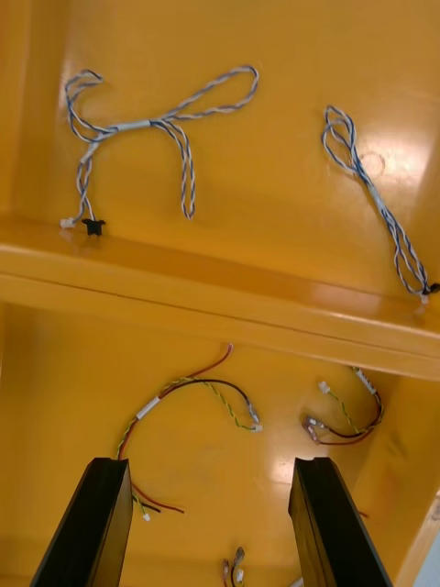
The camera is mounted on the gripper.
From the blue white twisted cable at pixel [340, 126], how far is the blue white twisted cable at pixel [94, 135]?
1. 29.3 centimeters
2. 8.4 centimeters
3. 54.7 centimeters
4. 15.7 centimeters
4
